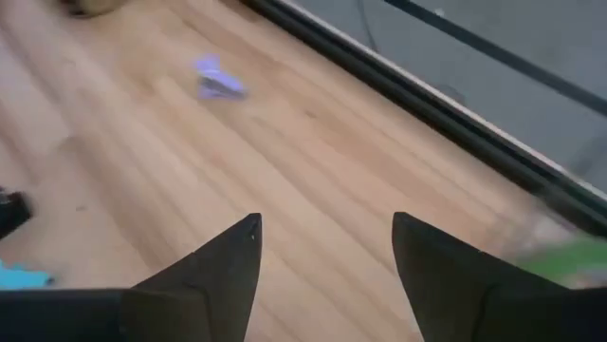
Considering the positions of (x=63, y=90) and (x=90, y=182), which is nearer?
(x=90, y=182)

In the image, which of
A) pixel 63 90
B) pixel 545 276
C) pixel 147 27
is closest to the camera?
pixel 545 276

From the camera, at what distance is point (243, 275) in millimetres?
79

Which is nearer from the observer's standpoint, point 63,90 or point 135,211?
point 135,211

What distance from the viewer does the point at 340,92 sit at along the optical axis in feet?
1.07

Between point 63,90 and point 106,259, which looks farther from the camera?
point 63,90

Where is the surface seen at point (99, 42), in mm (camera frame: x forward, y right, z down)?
(391, -258, -167)

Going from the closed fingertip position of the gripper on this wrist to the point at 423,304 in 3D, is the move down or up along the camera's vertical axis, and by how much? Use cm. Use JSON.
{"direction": "down", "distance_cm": 1.8}

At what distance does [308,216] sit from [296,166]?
0.165 ft

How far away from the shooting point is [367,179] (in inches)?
11.25

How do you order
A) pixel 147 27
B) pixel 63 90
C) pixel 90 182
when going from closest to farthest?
pixel 90 182 → pixel 63 90 → pixel 147 27

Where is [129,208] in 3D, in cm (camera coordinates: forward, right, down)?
(29.8, -16.6, 3.5)

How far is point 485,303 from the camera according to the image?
2.43 inches

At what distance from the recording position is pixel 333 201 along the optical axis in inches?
11.04

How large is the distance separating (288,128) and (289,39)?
0.12m

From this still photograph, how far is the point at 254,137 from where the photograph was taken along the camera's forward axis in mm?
315

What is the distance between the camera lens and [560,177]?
0.25 m

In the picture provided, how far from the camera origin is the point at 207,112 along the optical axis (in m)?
0.33

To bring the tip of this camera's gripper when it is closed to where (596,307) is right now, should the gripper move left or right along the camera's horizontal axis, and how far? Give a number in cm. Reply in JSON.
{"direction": "right", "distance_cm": 2.9}

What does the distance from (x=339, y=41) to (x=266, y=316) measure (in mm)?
277

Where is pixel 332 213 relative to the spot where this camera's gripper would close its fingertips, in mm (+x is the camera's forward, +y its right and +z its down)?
(168, 18, 18)

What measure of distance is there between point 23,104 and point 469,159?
496 mm

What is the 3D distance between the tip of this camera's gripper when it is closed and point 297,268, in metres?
0.17

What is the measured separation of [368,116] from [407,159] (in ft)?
0.19

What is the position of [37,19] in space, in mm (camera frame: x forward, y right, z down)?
(419, -360, -210)

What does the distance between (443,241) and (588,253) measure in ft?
0.73

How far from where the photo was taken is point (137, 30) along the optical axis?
39.2cm
